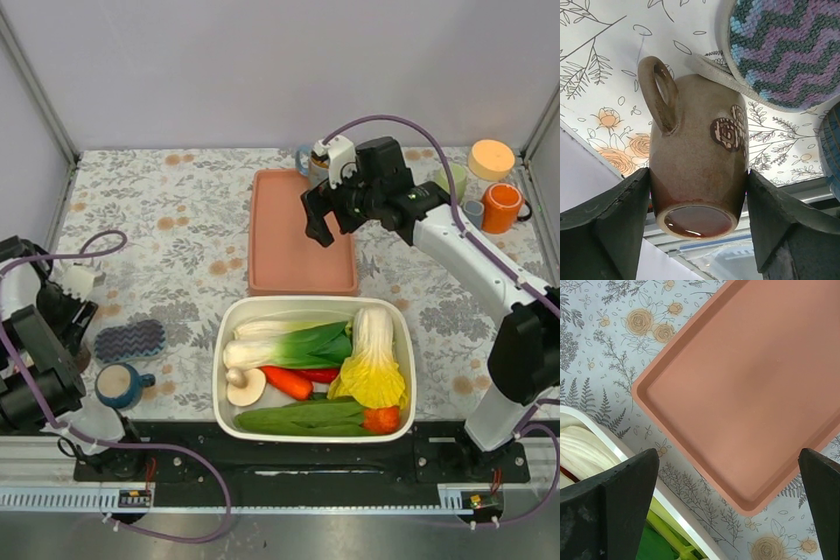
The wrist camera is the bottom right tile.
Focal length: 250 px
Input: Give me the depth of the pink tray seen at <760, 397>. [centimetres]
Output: Around 32.4cm.
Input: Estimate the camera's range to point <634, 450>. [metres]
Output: 0.368m from the camera.
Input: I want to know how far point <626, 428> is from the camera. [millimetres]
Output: 372mm.
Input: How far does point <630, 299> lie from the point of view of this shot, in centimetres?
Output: Maybe 38.1cm.
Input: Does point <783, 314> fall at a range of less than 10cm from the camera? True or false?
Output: False.
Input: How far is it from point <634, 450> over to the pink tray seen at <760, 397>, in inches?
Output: ~7.5in
